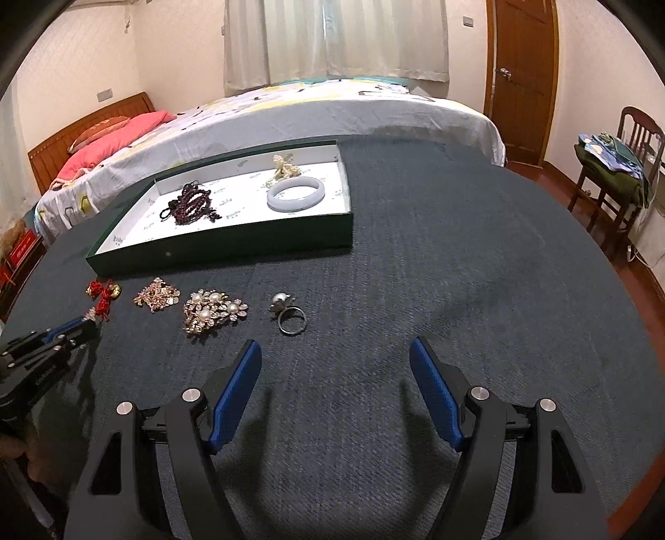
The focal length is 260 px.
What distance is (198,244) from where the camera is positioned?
0.675ft

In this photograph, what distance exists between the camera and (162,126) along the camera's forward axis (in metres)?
1.08

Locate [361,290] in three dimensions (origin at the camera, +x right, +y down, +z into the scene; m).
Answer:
(0.019, 0.009, 0.187)

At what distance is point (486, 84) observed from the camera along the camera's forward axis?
4.377ft

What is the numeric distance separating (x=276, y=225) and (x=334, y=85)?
1.29 metres

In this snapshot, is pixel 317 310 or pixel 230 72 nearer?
pixel 317 310

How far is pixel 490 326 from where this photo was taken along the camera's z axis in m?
0.15

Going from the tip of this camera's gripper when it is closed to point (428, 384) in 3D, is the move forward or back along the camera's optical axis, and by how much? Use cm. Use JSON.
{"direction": "back", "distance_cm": 3.9}

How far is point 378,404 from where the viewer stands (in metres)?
0.13

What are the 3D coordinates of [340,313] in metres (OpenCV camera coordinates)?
(0.003, 0.024, 0.174)

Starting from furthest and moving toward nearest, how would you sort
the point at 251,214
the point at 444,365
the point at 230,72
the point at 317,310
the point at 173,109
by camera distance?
1. the point at 173,109
2. the point at 230,72
3. the point at 251,214
4. the point at 317,310
5. the point at 444,365

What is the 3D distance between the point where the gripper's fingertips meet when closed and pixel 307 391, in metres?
0.04

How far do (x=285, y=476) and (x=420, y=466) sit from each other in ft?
0.23

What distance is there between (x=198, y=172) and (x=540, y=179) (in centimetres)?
246.6

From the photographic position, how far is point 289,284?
19.6 cm

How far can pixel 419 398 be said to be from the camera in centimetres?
12.8

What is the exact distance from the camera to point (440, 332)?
156 mm

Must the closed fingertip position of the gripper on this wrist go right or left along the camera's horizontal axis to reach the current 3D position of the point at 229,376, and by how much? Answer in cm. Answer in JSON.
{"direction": "left", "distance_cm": 4.1}

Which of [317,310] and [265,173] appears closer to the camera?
[317,310]

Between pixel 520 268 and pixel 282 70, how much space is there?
6.490ft

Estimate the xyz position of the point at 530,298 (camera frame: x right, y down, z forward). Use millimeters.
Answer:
(160, 17, 166)

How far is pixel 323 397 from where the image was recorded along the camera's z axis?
13.4 centimetres

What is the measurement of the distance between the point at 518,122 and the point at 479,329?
2456 mm

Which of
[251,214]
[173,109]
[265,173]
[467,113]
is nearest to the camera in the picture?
[251,214]

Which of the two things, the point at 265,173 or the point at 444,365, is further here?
the point at 265,173

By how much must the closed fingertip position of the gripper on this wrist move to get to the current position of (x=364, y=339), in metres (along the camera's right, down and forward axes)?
(0.017, 0.003, 0.029)

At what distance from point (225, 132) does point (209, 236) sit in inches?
18.98
